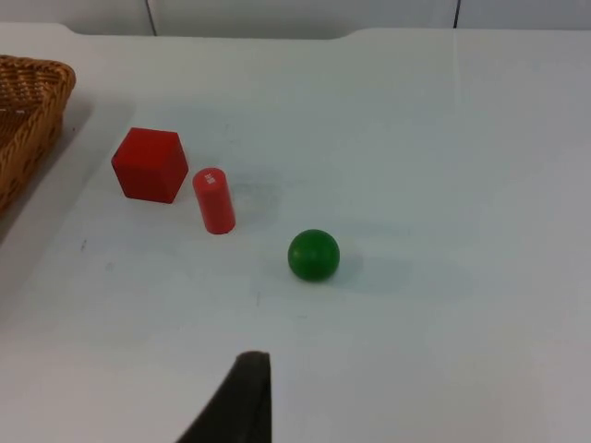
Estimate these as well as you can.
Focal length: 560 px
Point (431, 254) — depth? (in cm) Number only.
49.2
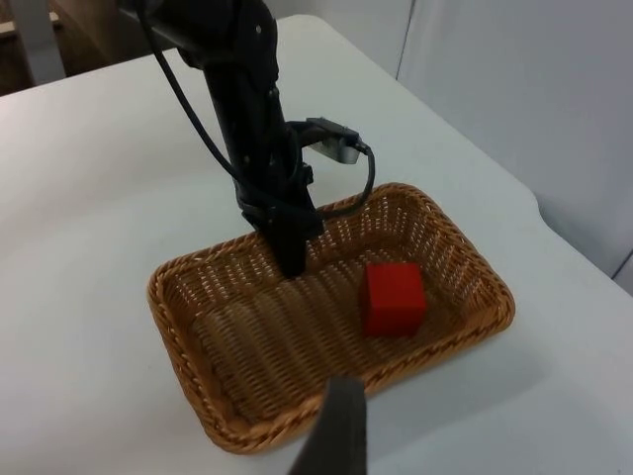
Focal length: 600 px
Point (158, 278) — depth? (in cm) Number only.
53.4
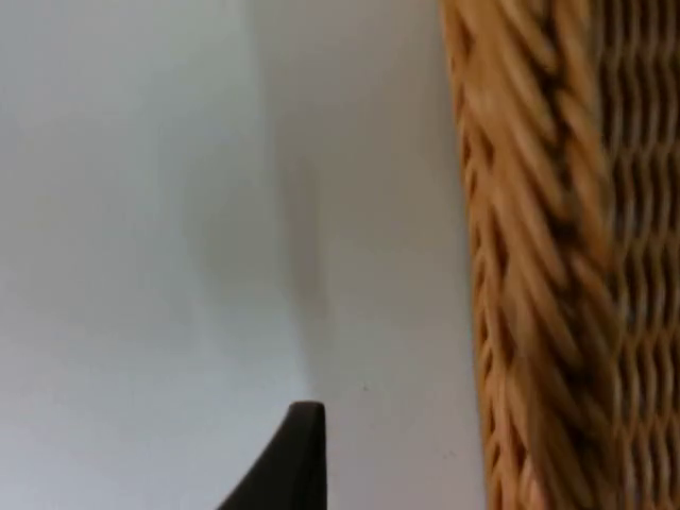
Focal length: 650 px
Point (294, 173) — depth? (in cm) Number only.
16.2
